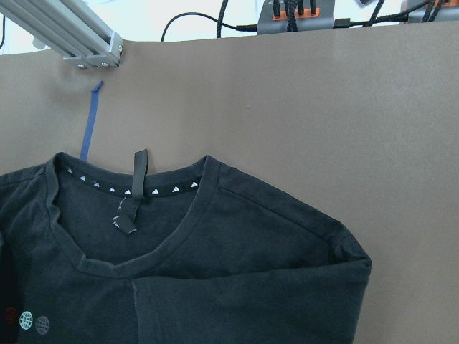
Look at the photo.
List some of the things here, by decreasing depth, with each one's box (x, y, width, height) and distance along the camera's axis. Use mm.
1. blue tape strip: [80, 81, 23, 80]; 385 mm
2. dark gray shirt: [0, 153, 371, 191]; 300 mm

